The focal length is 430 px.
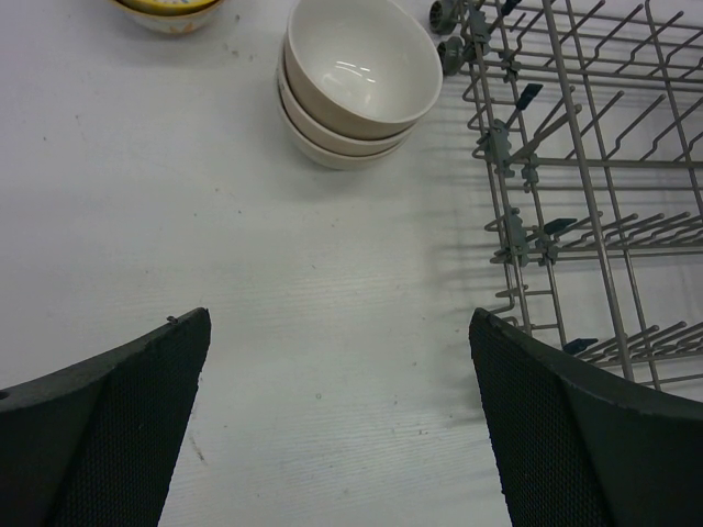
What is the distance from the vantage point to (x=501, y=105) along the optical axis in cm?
44.4

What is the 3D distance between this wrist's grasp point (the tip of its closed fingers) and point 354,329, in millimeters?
218

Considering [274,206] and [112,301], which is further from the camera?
[274,206]

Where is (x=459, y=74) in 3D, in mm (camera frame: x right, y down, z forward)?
(105, -200, 440)

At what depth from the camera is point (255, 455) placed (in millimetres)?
326

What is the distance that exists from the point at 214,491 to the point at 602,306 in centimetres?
38.8

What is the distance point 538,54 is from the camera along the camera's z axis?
463 mm

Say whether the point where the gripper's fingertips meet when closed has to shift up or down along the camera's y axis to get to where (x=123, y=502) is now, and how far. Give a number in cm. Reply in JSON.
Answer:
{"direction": "down", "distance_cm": 2.9}

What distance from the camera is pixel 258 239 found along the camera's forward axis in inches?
14.20

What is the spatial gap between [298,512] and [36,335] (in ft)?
0.77

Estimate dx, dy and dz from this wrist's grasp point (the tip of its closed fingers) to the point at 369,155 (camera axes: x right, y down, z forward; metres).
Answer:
(0.017, -0.111, 0.185)

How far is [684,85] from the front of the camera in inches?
20.28

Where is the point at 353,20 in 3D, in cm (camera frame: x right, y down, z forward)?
(-0.4, -18.9, 32.5)

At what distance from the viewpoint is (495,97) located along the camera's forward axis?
0.45 meters

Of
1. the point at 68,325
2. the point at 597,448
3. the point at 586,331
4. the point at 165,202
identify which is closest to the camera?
the point at 597,448

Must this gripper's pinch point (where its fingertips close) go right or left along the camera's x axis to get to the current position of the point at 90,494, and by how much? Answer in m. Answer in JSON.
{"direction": "left", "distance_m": 0.045}

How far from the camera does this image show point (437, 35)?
44.6 centimetres

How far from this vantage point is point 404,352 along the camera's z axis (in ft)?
1.22

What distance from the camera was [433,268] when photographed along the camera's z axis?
0.39m

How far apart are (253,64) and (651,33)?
1.516 feet

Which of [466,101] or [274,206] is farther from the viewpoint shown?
[466,101]

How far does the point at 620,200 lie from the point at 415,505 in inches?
14.58

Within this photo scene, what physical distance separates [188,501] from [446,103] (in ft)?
1.37

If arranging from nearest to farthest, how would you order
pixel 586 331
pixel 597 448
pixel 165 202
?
pixel 597 448 < pixel 165 202 < pixel 586 331

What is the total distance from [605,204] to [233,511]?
452mm

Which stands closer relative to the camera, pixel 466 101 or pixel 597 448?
pixel 597 448

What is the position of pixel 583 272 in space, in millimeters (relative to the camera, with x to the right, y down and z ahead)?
(226, 6, 427)
